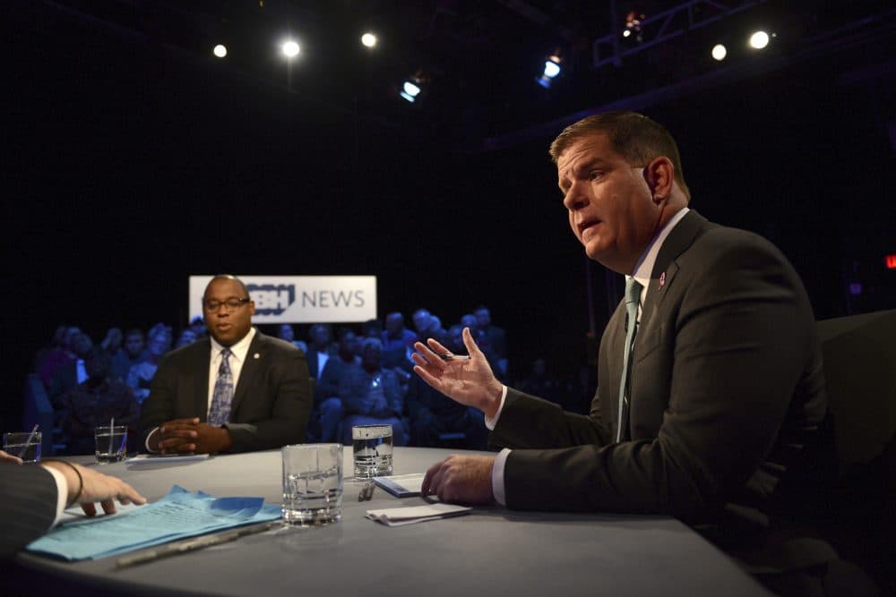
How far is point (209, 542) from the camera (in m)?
0.810
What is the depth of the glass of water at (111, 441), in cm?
176.2
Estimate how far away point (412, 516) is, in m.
0.973
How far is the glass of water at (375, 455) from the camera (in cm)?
145.2
